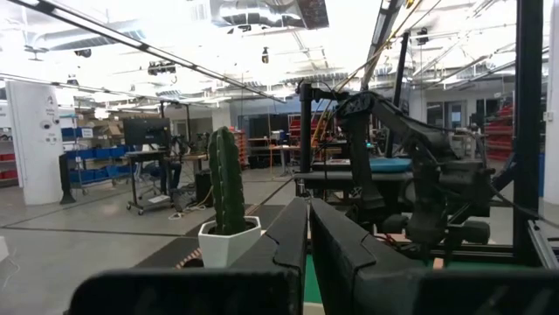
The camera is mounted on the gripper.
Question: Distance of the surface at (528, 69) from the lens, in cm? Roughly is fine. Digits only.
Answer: 61

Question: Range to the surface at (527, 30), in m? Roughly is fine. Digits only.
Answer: 0.60

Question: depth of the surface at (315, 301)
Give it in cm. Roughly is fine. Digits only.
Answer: 57

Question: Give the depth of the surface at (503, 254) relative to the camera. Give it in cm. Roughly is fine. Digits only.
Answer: 72

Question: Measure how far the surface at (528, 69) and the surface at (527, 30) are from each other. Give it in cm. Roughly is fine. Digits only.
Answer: 8

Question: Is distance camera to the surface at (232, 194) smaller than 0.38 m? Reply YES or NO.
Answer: NO

